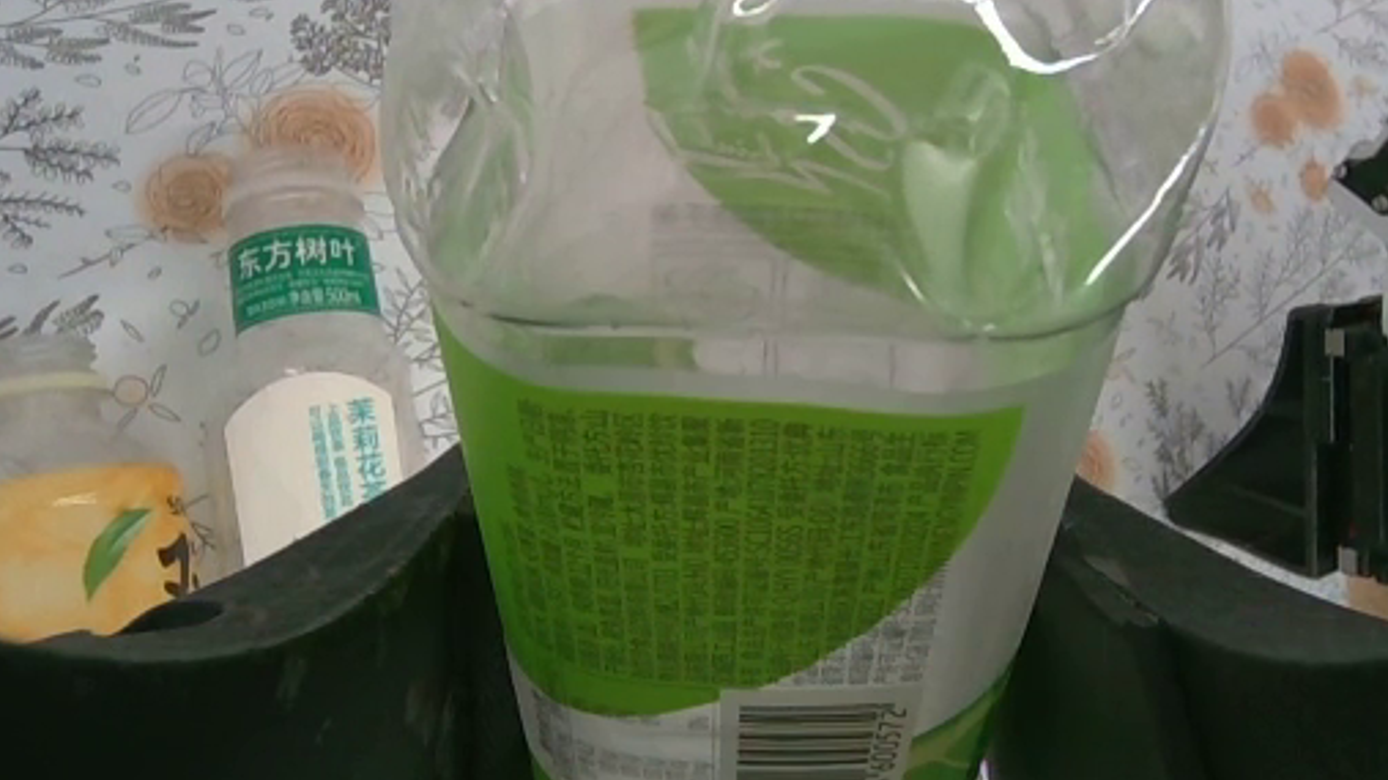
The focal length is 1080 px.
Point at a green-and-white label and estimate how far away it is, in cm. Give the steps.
Position in the image: (294, 269)
Edge pixels: (232, 282), (371, 265)
Apparent span = sqrt((371 - 232)^2 + (282 - 265)^2) = 140 px
Physical span ≈ 3.9 cm
Distance = focal length * physical span / apparent span = 1080 * 3.9 / 140 = 30.1 cm
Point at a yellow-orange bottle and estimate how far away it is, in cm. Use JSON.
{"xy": [56, 529], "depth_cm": 25.6}
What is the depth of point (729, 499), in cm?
7.6
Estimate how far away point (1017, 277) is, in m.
0.070
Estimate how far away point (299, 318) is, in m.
0.303
